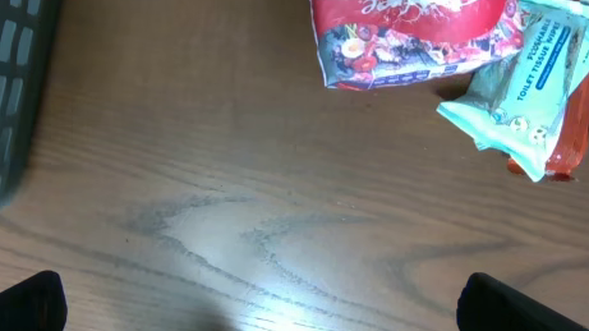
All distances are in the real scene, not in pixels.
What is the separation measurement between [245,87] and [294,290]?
0.563ft

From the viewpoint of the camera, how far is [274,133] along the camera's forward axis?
335mm

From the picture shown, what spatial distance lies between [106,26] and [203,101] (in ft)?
0.332

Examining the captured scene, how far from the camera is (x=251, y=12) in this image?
0.326 meters

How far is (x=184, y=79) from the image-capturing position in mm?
329

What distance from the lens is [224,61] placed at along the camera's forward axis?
329 mm

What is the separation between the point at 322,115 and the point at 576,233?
0.223 m

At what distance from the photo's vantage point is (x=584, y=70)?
294 mm

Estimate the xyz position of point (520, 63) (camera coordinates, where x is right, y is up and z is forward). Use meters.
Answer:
(0.153, 0.070, 0.291)

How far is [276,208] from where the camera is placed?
34.1 cm

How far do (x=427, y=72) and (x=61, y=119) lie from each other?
28.7cm

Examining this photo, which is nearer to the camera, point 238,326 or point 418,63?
point 418,63

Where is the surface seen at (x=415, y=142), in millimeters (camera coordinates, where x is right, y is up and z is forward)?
(96, 19, 339)

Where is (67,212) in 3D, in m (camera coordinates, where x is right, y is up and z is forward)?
(-0.193, -0.040, 0.336)

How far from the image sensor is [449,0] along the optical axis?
270 mm

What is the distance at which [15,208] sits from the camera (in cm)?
33.5

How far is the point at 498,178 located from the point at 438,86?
88mm

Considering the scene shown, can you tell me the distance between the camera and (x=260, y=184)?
0.339 meters

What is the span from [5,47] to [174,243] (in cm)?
18.9

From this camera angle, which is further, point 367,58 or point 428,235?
point 428,235

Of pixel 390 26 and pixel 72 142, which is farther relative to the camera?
pixel 72 142
